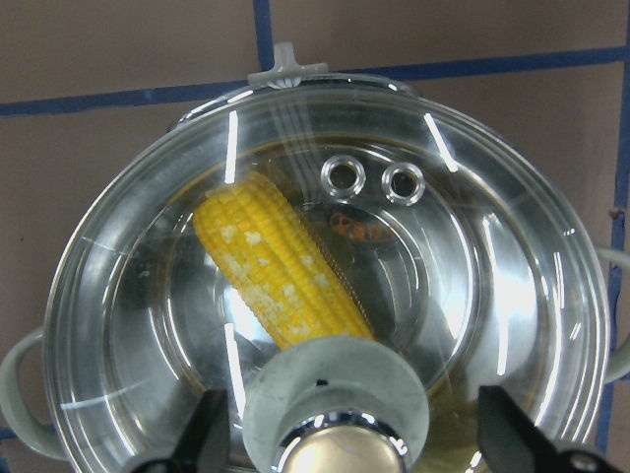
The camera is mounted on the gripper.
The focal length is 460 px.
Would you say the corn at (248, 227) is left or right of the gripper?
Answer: Left
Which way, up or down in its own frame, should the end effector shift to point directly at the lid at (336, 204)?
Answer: Up
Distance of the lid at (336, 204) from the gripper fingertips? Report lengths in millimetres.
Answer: 128 mm
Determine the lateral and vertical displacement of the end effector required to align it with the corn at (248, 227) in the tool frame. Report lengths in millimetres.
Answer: Left: 45 mm, up: 58 mm
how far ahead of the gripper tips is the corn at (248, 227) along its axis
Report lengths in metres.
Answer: 0.064 m
